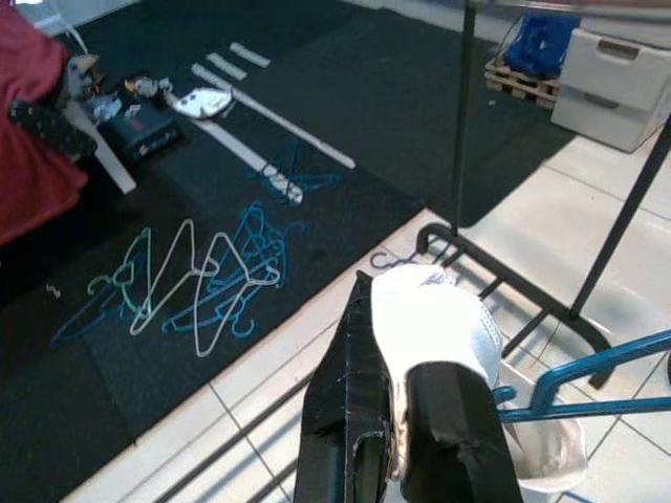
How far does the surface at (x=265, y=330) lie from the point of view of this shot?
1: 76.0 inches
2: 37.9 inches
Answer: 2: 37.9 inches
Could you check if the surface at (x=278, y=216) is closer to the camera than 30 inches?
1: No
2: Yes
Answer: 1: No
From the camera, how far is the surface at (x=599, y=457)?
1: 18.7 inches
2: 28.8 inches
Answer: 2: 28.8 inches
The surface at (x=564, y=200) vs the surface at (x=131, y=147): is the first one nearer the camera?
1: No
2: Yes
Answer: 2: Yes
